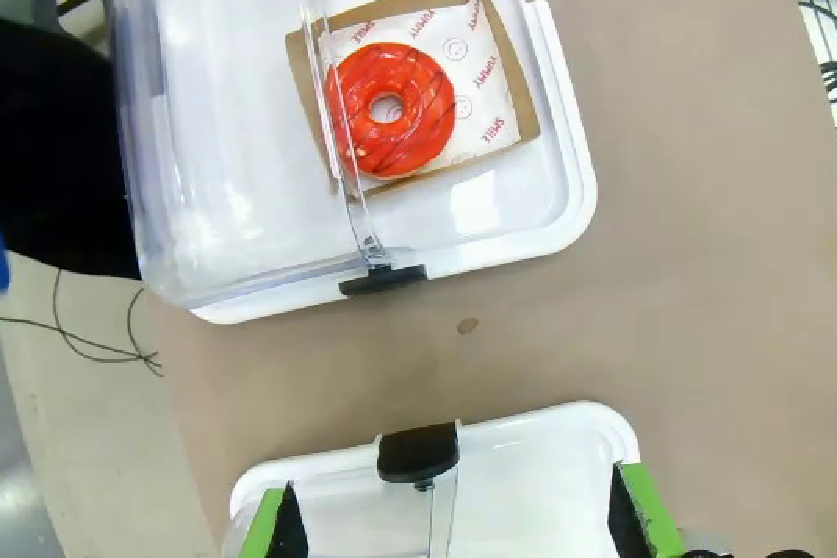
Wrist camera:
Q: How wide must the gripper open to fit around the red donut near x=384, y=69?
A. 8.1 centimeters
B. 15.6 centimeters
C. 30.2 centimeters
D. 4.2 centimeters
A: A
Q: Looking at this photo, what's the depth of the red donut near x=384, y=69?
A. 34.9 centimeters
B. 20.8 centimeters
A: A
